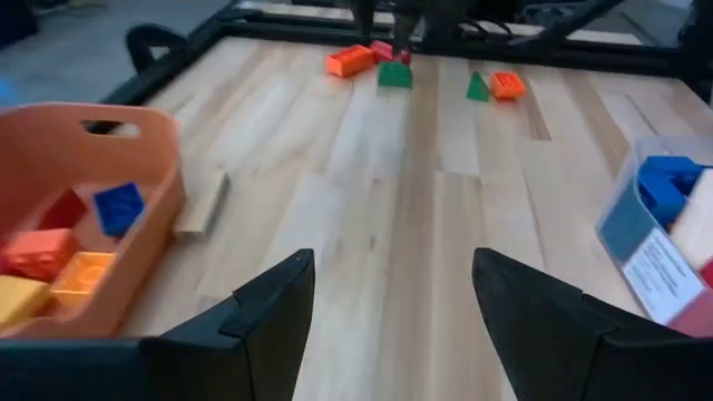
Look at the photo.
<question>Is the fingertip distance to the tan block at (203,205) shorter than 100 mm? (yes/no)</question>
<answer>No</answer>
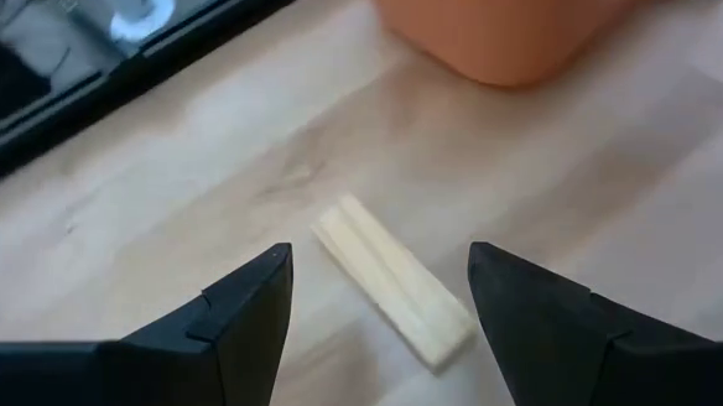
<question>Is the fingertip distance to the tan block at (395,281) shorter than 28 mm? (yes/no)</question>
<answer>No</answer>
